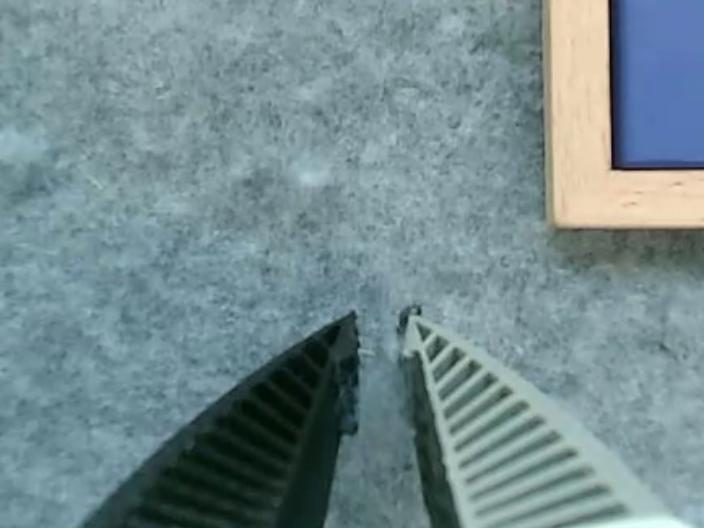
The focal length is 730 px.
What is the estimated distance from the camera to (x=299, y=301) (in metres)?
0.132

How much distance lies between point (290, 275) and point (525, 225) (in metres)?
0.043

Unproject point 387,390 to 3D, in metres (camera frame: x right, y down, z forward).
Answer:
(0.006, 0.022, 0.130)

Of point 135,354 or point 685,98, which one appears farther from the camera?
point 135,354

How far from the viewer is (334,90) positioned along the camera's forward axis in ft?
0.430

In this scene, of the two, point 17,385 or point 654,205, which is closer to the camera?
point 654,205

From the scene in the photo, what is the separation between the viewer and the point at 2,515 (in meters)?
0.137

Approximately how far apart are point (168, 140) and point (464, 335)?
0.209ft

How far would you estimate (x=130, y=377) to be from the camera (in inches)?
5.32

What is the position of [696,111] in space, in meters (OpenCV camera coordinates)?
(0.055, -0.024, 0.114)

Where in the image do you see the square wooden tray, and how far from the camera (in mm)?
[576,36], 119 mm

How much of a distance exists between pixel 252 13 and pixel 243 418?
0.073m

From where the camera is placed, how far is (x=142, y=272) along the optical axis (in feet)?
0.443

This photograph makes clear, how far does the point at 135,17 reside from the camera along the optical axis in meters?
0.135

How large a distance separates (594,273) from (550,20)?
1.72 inches

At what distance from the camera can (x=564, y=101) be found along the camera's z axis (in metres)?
0.119

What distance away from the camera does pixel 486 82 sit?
5.03 inches
